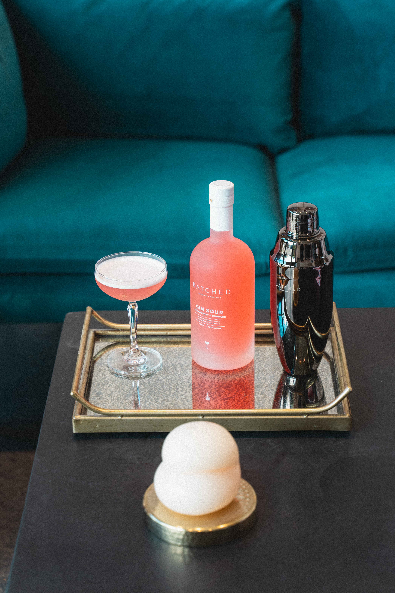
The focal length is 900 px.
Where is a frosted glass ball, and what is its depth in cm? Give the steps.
Location: (198, 469)
Edge pixels: (183, 514), (212, 423)
Apparent size = √((212 - 183)² + (514 - 423)²) = 96 px
Real size ≈ 10.3 cm
Distance = focal length · real size / apparent size = 900 · 10.3 / 96 = 96.6 cm
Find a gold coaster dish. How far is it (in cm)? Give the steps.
Location: (201, 523)
Edge pixels: (146, 524), (254, 516)
Apparent size = √((254 - 146)² + (524 - 516)²) = 108 px
Real size ≈ 11.8 cm
Distance = focal length · real size / apparent size = 900 · 11.8 / 108 = 98.3 cm
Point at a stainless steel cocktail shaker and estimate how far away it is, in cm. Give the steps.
Location: (301, 290)
Edge pixels: (298, 376), (302, 201)
Apparent size = √((302 - 298)² + (376 - 201)²) = 175 px
Real size ≈ 22.2 cm
Distance = focal length · real size / apparent size = 900 · 22.2 / 175 = 114.2 cm
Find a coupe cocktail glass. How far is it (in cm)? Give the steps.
Location: (131, 289)
Edge pixels: (130, 251), (135, 378)
Apparent size = √((135 - 130)² + (378 - 251)²) = 127 px
Real size ≈ 17.3 cm
Distance = focal length · real size / apparent size = 900 · 17.3 / 127 = 122.6 cm
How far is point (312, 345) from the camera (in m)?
1.183
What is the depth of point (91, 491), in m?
1.039
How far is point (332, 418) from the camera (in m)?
1.114
